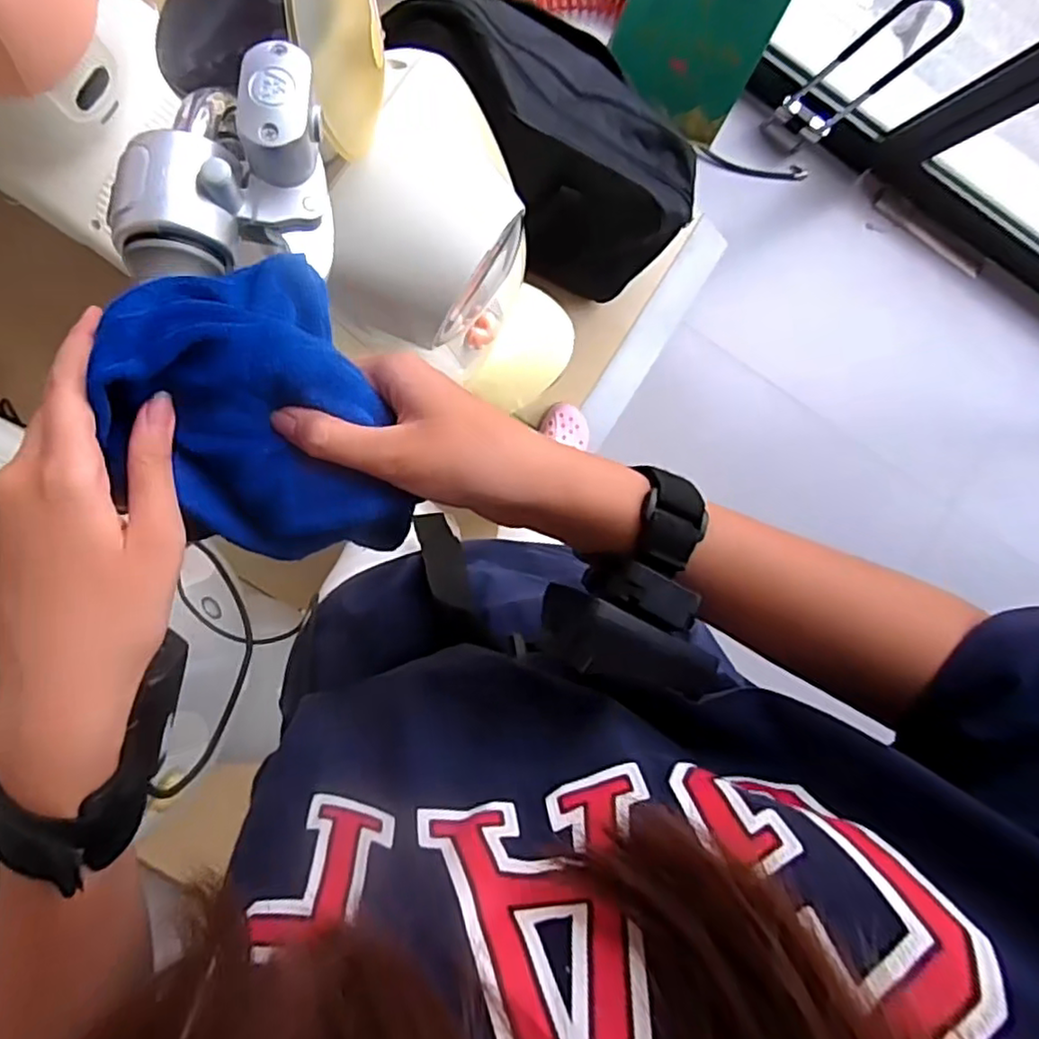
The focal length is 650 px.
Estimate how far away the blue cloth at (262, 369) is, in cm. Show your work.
Edges: (90, 406), (388, 408)
True size ≈ 12.8 cm
Size in pixels = √((388 - 90)² + (408 - 406)²) = 298 px
Distance = focal length × true size / size in pixels = 650 × 12.8 / 298 = 27.9 cm
